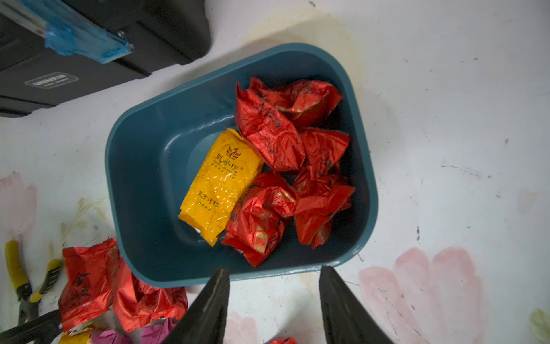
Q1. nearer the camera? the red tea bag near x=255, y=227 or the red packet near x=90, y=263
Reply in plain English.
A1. the red tea bag

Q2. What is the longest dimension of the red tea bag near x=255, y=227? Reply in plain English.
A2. Roughly 2.9 inches at its longest.

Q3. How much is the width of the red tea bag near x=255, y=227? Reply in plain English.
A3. 2.0 inches, roughly.

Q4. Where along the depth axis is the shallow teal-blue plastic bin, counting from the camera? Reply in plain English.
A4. Close to 9.4 inches.

